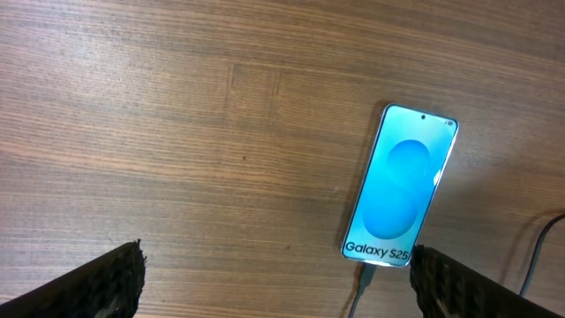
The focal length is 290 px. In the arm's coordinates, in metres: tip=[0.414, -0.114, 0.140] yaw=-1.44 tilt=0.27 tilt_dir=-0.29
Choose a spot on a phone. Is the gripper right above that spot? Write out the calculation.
Phone: pixel (415, 138)
Where the gripper would land: (261, 162)
Error right in the picture ≈ 0.131 m
Error up in the picture ≈ 0.022 m
Picture right, in the arm's axes = (cos(yaw), sin(yaw)) = (cos(-1.44), sin(-1.44)) = (0.130, -0.991)
Picture up, in the arm's axes = (-sin(yaw), cos(yaw)) = (0.991, 0.130)
Move = error right · picture right + error up · picture up = 0.131 · (0.130, -0.991) + 0.022 · (0.991, 0.130) = (0.039, -0.127) m
Target = tip + move = (0.414, -0.114) + (0.039, -0.127) = (0.453, -0.241) m
Distance to move = √(0.039² + (-0.127)²) = 0.133 m
Lined up (within 0.02 m)? 0.133 ≥ 0.02, so no
